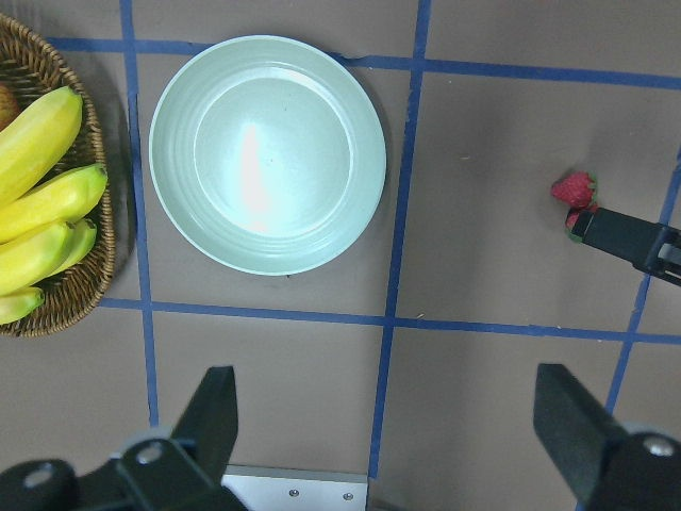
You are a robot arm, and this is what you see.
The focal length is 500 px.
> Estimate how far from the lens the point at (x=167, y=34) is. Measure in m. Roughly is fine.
Around 0.40m.
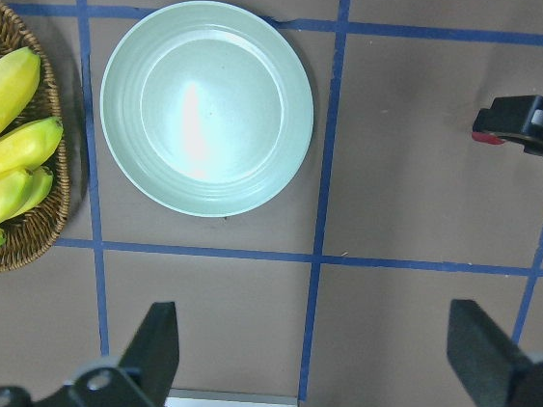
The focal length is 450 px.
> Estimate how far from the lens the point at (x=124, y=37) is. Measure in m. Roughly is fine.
Around 0.39m.
